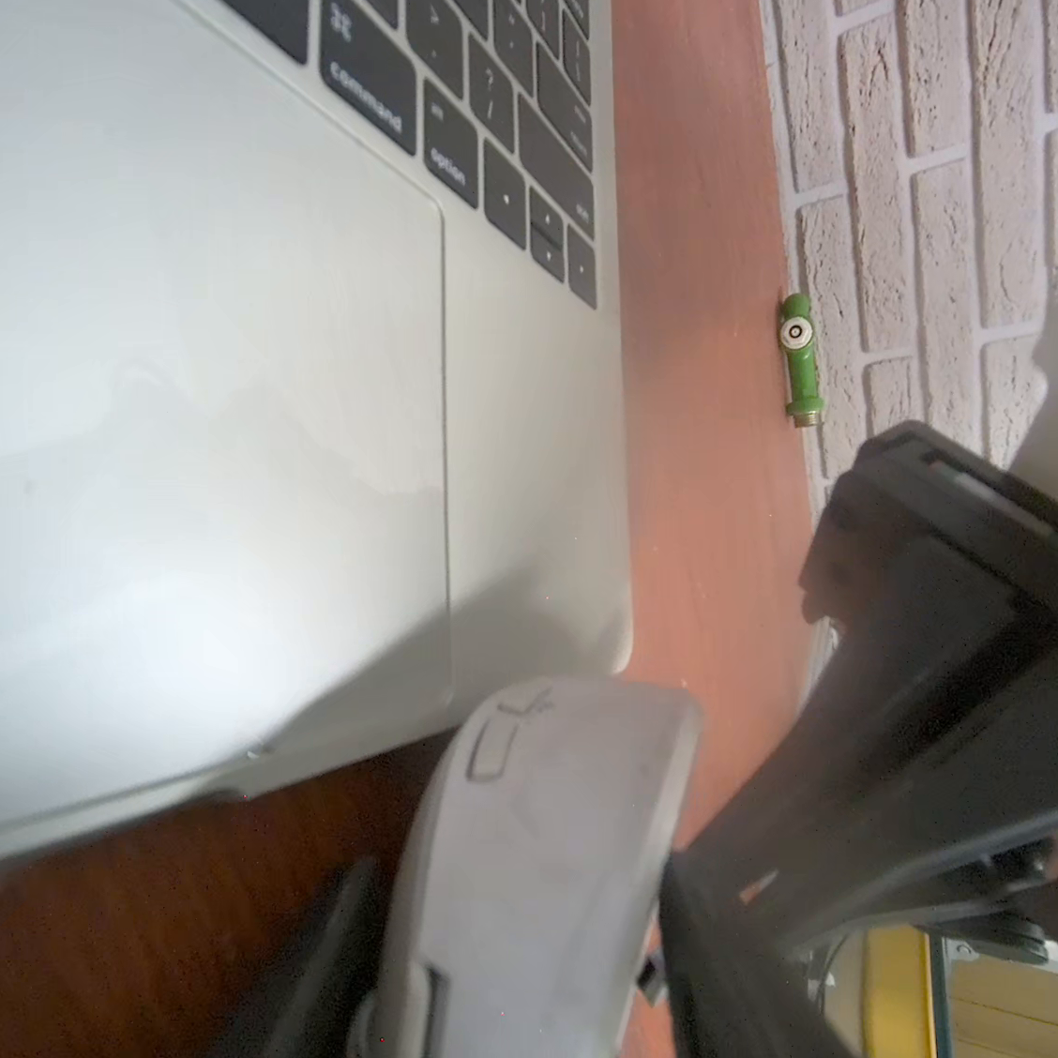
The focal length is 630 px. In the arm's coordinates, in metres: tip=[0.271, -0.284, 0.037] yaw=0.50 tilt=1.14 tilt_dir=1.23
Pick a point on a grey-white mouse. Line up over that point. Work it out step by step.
Grey-white mouse: at (545, 865)
Where the gripper would land: (403, 850)
Error right in the image ≈ -0.013 m, ignoring height (the point only appears right of the landing spot because of the viewpoint)
Error up in the image ≈ 0.007 m, ignoring height (the point only appears below the landing spot because of the viewpoint)
Image right, in the arm's axes = (cos(yaw), sin(yaw)) = (cos(0.50), sin(0.50)) = (0.878, 0.479)
Image up, in the arm's axes = (-sin(yaw), cos(yaw)) = (-0.479, 0.878)
Move = error right × image right + error up × image up = -0.013 × (0.878, 0.479) + 0.007 × (-0.479, 0.878) = (-0.015, 0.000) m
Target = tip + move = (0.271, -0.284) + (-0.015, 0.000) = (0.256, -0.284) m
Length of the move = √((-0.015)² + 0.000²) = 0.015 m
Already lined up (within 0.02 m)? 0.015 < 0.02, so yes
